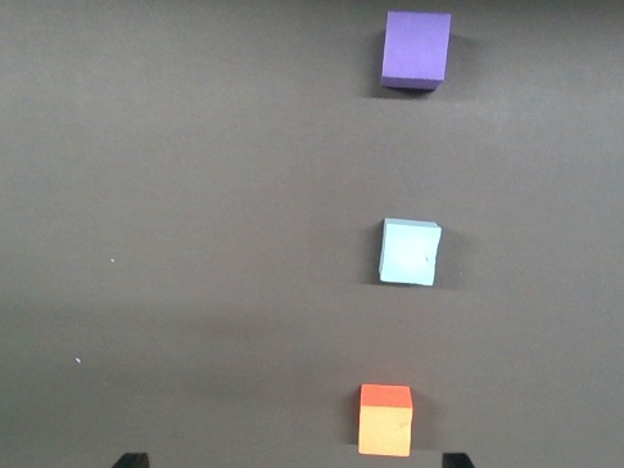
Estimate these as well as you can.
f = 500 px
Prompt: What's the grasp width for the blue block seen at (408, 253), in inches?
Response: Something like 2.5 in.

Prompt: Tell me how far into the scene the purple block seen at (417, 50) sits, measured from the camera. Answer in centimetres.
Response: Around 48.2 cm.

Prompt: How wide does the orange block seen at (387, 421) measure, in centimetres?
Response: It's about 6.2 cm across.

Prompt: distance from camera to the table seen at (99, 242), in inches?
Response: Roughly 24.5 in.

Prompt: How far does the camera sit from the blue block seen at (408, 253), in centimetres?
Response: Depth: 54.5 cm.

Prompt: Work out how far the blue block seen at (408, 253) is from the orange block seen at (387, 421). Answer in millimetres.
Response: Roughly 194 mm in a straight line.

